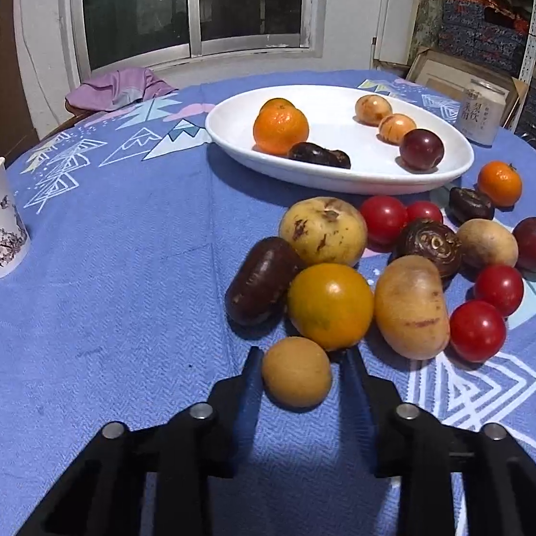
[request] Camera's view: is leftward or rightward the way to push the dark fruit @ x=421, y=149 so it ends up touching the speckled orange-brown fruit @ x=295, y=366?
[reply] leftward
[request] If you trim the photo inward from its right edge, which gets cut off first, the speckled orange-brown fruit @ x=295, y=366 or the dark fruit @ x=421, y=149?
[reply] the dark fruit
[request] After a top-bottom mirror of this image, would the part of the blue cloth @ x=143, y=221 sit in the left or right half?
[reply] left
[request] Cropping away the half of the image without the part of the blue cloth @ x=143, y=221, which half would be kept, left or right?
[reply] left
